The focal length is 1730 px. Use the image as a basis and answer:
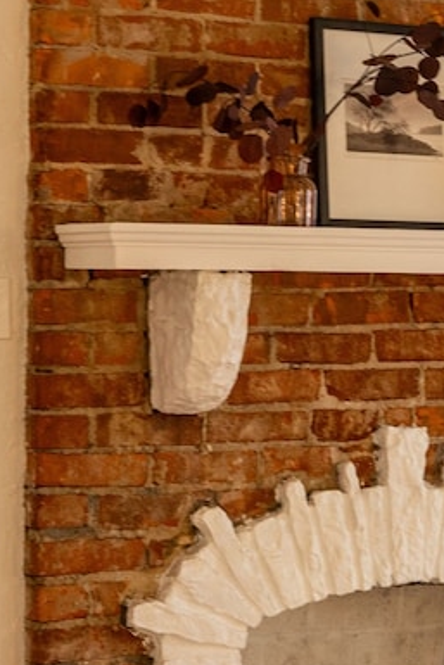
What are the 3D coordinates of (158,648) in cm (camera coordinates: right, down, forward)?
(-12, 59, 322)

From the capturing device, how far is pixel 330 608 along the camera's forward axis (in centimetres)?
375

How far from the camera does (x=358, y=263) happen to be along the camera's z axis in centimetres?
319

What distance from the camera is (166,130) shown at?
3.24 meters

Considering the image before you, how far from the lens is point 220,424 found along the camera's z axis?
330 centimetres

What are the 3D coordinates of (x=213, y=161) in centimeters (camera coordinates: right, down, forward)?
(-2, -32, 327)

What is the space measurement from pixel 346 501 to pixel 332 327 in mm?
344

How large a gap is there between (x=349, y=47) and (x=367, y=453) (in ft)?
2.61

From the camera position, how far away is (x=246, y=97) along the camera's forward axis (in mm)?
3226

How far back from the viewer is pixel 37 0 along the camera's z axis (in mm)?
3170

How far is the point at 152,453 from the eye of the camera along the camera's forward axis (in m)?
3.24

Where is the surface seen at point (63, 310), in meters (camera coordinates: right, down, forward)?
(-0.29, -0.04, 3.17)

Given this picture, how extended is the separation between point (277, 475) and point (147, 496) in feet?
0.90

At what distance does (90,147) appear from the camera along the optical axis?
10.5ft

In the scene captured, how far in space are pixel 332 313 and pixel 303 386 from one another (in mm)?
156

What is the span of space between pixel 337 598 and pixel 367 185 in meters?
0.94

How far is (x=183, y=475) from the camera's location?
10.7 ft

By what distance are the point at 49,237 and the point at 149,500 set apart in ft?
1.70
